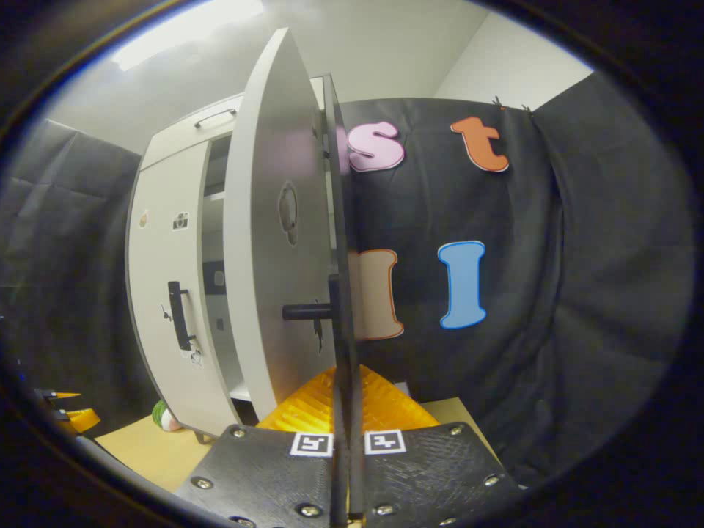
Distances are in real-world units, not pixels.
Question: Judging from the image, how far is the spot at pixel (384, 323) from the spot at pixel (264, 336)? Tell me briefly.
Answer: Looks like 562 mm.

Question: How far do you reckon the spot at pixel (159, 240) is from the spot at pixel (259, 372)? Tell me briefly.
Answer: They're about 367 mm apart.

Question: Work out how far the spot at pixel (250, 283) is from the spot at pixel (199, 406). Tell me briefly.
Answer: About 476 mm, straight-line.

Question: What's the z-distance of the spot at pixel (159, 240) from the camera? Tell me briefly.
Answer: The depth is 300 mm.

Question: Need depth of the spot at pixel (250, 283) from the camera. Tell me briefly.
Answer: Roughly 94 mm.

